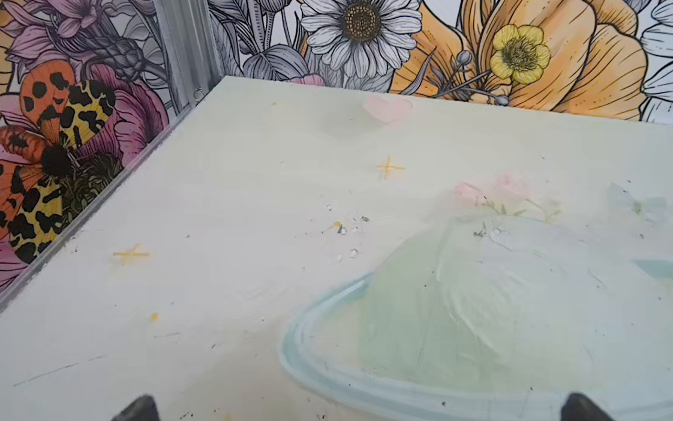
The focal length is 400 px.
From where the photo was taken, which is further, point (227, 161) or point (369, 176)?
point (227, 161)

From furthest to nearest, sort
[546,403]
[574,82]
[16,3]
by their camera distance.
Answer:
[574,82]
[16,3]
[546,403]

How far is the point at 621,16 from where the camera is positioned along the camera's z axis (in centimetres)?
35.4

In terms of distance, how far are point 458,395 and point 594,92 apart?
0.351m

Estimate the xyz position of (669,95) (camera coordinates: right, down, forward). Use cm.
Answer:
(34.0, -10.9, 38.3)

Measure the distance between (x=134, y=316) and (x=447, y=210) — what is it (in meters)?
0.214

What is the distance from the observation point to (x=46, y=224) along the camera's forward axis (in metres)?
0.347

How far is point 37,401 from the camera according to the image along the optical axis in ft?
0.703

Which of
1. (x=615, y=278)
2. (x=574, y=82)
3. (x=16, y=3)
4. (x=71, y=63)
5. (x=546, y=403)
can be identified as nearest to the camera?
(x=546, y=403)

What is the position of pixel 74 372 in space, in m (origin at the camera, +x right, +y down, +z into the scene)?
(-0.135, 0.078, 0.224)

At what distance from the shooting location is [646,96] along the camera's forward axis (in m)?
0.390

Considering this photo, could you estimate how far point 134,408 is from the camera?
0.302 feet

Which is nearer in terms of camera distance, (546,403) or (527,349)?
(546,403)

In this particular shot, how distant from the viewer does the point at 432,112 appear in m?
0.399

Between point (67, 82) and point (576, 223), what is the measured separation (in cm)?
41.4

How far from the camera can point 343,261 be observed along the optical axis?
27.0cm

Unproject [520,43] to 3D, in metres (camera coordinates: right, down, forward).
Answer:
(0.188, -0.159, 0.392)

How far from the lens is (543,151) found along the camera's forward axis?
0.350 m

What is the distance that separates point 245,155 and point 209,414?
0.205m

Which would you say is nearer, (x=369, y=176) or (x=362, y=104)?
(x=369, y=176)

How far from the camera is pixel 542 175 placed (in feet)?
1.071

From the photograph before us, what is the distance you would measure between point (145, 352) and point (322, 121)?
0.791ft

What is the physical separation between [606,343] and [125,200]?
1.108ft
